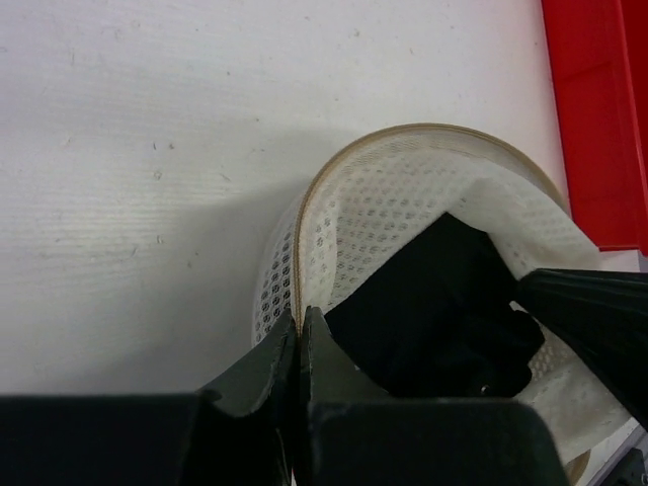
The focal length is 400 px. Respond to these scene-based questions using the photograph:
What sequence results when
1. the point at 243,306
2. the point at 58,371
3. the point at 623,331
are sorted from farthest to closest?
the point at 243,306
the point at 58,371
the point at 623,331

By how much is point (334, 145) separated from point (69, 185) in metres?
0.150

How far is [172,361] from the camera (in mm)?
182

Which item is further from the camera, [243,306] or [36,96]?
[243,306]

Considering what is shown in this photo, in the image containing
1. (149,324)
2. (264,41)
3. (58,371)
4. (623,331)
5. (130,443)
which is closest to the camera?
(130,443)

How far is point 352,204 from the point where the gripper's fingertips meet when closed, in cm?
4.9

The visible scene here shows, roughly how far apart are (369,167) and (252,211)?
7.7cm

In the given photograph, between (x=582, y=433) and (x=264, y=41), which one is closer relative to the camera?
(x=582, y=433)

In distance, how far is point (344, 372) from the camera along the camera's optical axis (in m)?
0.086

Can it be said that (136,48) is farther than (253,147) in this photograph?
No

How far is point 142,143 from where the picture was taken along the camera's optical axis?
0.598 feet

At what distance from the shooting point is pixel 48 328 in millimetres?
155

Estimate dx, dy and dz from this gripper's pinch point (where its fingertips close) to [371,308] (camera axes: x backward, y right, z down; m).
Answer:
(-0.030, 0.026, 0.004)

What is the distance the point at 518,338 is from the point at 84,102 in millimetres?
218

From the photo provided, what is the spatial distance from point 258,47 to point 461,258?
163 millimetres

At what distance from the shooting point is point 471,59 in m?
0.368

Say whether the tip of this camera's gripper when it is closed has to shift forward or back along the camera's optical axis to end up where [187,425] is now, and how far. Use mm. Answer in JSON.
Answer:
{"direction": "back", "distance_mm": 116}

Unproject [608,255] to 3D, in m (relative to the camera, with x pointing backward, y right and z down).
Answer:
(-0.547, 0.389, 0.013)

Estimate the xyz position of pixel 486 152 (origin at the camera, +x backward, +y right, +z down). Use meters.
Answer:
(-0.174, 0.069, -0.042)

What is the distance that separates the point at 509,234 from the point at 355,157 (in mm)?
77

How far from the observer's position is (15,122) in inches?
6.05

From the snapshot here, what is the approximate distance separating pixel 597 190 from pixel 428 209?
0.388 m

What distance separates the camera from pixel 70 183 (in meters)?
0.163

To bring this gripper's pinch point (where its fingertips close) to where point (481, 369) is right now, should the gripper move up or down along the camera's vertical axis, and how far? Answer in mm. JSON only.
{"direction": "down", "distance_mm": 30}

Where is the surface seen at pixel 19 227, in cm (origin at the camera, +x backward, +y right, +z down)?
(-15.2, -12.1, -0.7)

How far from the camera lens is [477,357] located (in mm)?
175

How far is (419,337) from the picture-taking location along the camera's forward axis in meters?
0.179
